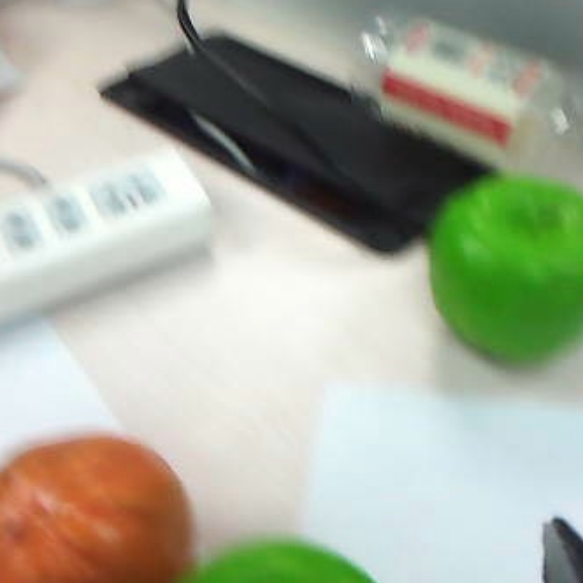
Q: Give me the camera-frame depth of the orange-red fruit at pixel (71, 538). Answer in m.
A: 0.234 meters
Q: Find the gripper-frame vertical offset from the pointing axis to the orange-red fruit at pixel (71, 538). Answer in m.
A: 0.120 meters down
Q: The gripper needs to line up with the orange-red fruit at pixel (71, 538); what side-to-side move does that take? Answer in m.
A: 0.061 meters left
